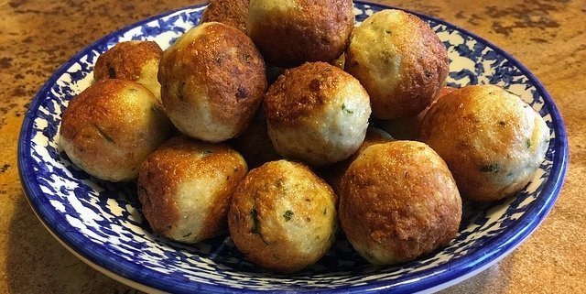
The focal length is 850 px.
How wide is the fried meatball at (486, 140), so I know how far to open the claw? Answer: Around 4.6 centimetres
Camera-to-fried meatball at (486, 140) range? Answer: Around 32.0 centimetres
